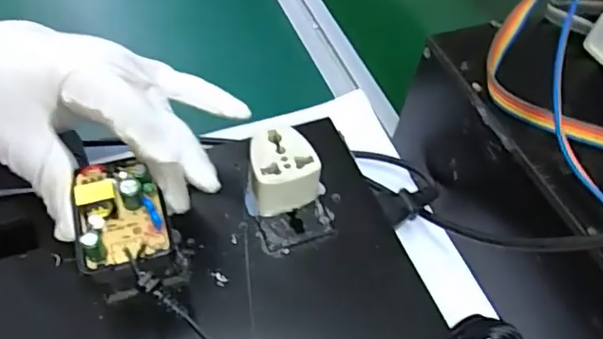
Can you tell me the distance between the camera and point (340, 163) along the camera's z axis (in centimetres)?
34.2

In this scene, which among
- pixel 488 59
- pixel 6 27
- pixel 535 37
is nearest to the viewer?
pixel 6 27

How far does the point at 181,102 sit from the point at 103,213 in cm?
8.6

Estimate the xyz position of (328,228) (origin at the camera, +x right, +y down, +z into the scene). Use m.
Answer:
(0.015, 0.033, 0.307)

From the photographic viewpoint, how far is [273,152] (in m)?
0.298

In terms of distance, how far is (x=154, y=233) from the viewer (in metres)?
0.239

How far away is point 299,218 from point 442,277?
129 mm

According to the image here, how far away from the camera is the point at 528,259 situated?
0.302 m

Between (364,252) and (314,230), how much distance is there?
0.030 metres

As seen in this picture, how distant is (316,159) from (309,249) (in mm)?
51

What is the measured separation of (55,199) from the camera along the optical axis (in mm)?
249

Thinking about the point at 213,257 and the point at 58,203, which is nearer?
the point at 58,203

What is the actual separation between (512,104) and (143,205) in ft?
0.654

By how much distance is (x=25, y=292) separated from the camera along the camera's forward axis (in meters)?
0.279

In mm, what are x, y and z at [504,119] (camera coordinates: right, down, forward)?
(111, -28, 304)

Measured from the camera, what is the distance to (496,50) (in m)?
0.317

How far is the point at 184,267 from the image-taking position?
0.948 feet

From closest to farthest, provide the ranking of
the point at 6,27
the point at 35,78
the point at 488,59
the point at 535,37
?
the point at 35,78
the point at 6,27
the point at 488,59
the point at 535,37

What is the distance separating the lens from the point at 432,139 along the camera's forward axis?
409 mm

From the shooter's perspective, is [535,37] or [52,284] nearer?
[52,284]

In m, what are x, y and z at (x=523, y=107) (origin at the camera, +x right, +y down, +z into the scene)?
(0.118, -0.033, 0.294)

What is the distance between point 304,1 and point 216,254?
328 millimetres
